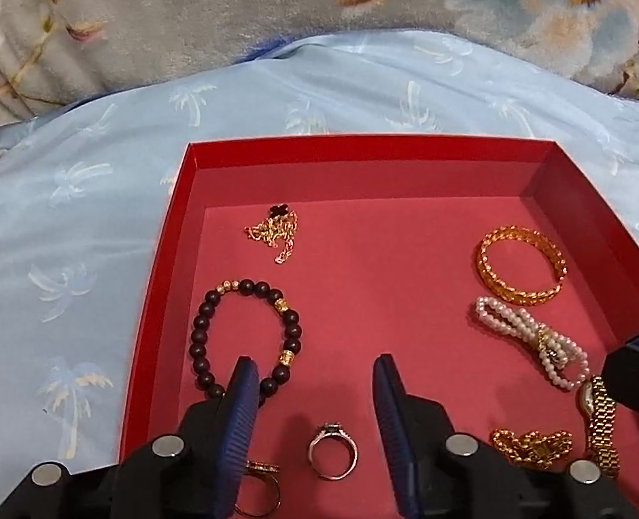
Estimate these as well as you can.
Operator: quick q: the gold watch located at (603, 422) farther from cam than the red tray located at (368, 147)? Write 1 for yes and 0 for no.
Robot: 0
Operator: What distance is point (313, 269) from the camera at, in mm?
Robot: 227 millimeters
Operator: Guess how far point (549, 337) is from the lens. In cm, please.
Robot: 17.9 centimeters
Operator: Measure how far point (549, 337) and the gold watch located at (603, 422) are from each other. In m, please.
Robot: 0.052 meters
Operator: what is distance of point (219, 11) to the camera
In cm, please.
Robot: 30.7 centimeters
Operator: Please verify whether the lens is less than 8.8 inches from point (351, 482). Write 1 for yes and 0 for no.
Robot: 1
